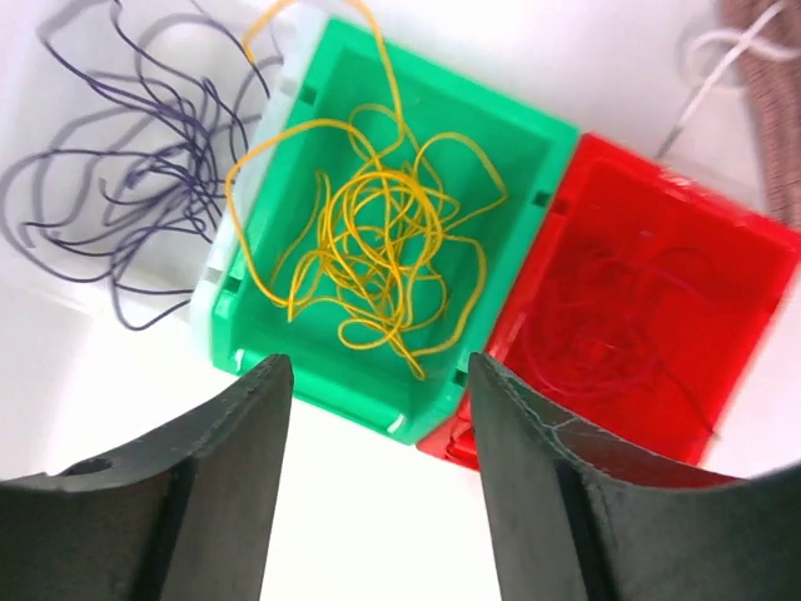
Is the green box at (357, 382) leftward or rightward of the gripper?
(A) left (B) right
A

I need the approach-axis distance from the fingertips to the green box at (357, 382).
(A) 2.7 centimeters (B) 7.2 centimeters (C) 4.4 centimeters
B

